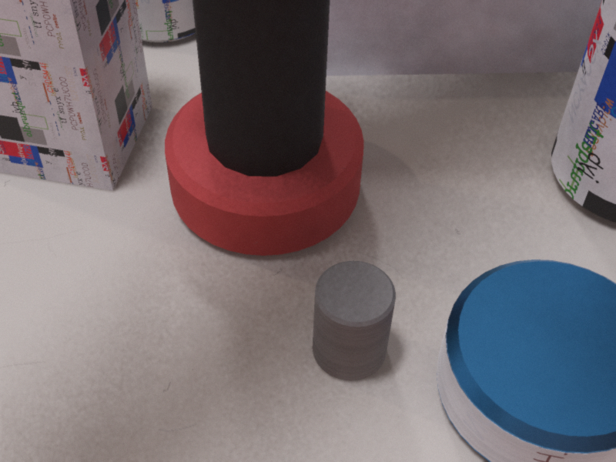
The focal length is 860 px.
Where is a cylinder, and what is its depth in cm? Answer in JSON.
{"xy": [352, 319], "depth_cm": 31.8}
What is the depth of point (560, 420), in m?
0.301
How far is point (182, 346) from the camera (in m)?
0.358
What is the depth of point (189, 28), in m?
0.479
